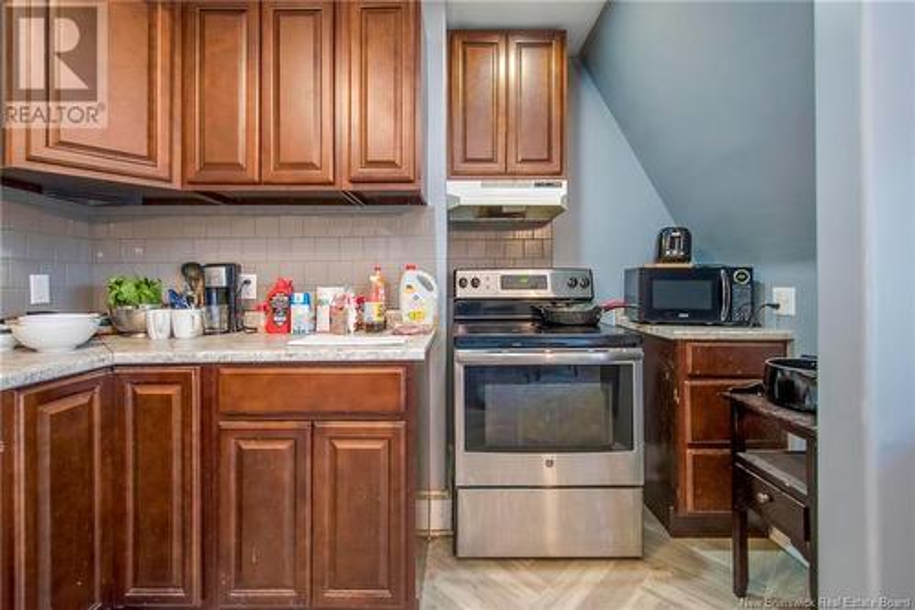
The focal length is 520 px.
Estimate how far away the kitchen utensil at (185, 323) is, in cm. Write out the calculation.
Endpoints: (171, 323), (202, 323)
Physical size ≈ 11.2 cm
Size in pixels = 202 − 171 = 31 px
Depth = focal length × physical size / size in pixels = 520 × 11.2 / 31 = 187.9 cm
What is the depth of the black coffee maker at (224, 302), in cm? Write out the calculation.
Endpoints: (221, 262), (222, 333)
Physical size ≈ 28.3 cm
Size in pixels = √((222 − 221)² + (333 − 262)²) = 71 px
Depth = focal length × physical size / size in pixels = 520 × 28.3 / 71 = 207.3 cm
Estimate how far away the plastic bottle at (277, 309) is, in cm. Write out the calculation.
Endpoints: (279, 278), (275, 334)
Physical size ≈ 23.2 cm
Size in pixels = √((279 − 275)² + (334 − 278)²) = 56 px
Depth = focal length × physical size / size in pixels = 520 × 23.2 / 56 = 215.4 cm
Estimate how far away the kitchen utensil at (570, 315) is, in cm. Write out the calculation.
Endpoints: (535, 308), (615, 308)
Physical size ≈ 35.8 cm
Size in pixels = 615 − 535 = 80 px
Depth = focal length × physical size / size in pixels = 520 × 35.8 / 80 = 232.7 cm
